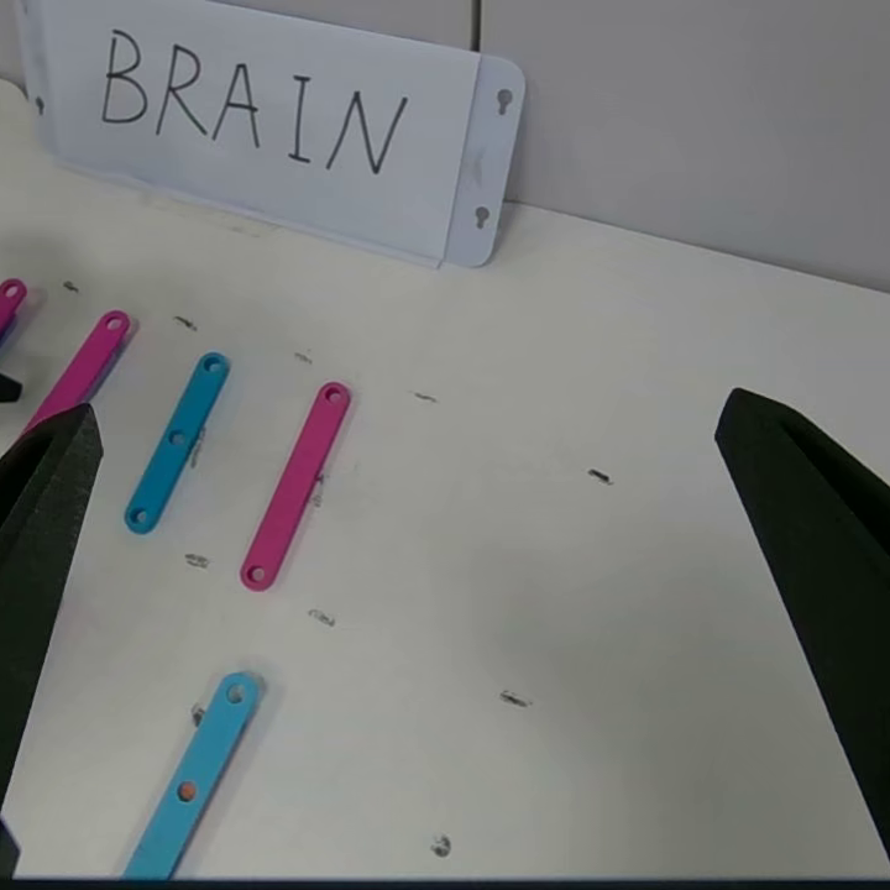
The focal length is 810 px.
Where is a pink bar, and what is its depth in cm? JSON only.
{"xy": [305, 465], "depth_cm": 45.0}
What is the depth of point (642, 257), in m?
0.49
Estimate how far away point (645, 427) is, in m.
0.44
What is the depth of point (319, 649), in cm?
41.3
